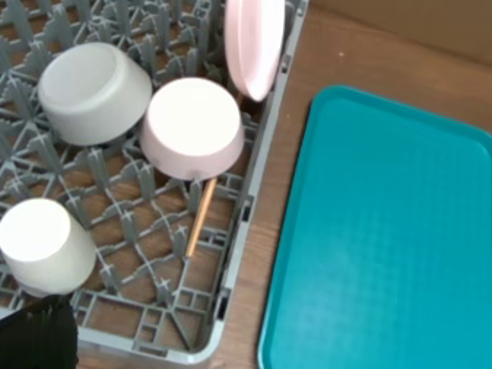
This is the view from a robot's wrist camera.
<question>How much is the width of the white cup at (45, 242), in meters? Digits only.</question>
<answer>0.067</answer>
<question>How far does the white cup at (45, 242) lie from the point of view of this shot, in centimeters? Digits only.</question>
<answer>39.4</answer>
